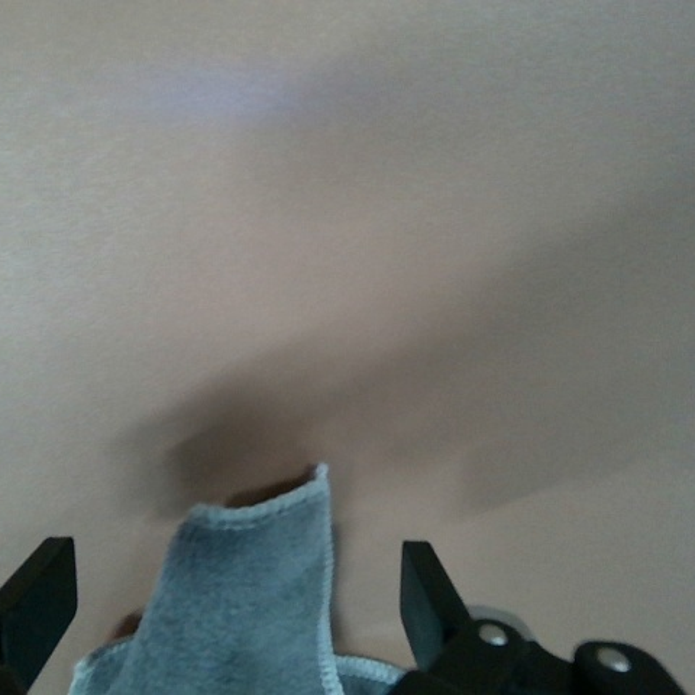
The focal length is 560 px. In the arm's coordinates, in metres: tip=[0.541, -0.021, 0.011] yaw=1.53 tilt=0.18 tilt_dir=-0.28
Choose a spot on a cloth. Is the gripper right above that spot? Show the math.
Cloth: at (235, 623)
Spot straight below the gripper: (244, 553)
Gap right in the image ~ -0.002 m
Gap up in the image ~ -0.017 m
Image right, in the arm's axes = (cos(yaw), sin(yaw)) = (cos(1.53), sin(1.53)) = (0.041, 0.999)
Image up, in the arm's axes = (-sin(yaw), cos(yaw)) = (-0.999, 0.041)
Move = gap right * image right + gap up * image up = -0.002 * (0.041, 0.999) + (-0.017) * (-0.999, 0.041) = (0.017, -0.003) m
Goal = tip + move = (0.541, -0.021) + (0.017, -0.003) = (0.558, -0.024) m
Distance to move = sqrt(0.017**2 + (-0.003)**2) = 0.017 m
Lined up (within 0.02 m)? 0.017 < 0.02, so yes
